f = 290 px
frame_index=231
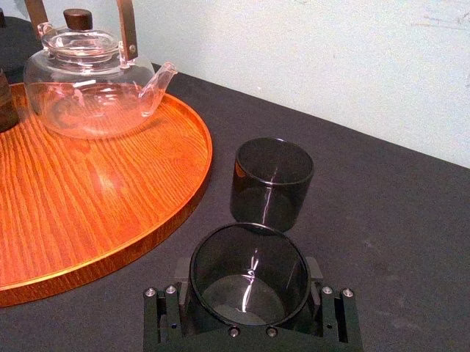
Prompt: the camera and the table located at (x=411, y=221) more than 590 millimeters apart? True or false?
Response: False.

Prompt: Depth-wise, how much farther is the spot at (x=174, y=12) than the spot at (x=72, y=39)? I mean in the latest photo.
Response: It's 184 millimeters farther away.

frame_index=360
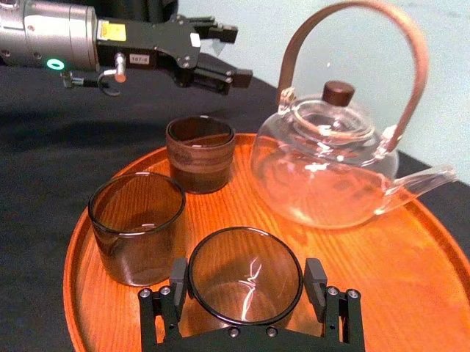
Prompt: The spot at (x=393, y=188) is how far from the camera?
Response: Approximately 249 millimeters.

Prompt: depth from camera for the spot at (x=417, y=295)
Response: It's 225 millimeters away.

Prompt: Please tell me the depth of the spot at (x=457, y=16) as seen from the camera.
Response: 338 millimeters from the camera.

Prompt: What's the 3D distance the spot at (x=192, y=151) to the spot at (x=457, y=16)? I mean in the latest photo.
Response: ~350 millimeters

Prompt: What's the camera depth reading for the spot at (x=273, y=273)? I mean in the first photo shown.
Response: 188 millimeters or so.

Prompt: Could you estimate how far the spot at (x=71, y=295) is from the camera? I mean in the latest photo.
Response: That's 191 millimeters.

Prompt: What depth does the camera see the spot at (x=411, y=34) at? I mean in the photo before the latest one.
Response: I'd estimate 329 millimeters.

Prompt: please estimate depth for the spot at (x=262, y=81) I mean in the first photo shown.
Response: Estimated at 456 millimeters.

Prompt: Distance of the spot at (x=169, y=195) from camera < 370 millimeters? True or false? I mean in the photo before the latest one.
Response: True.

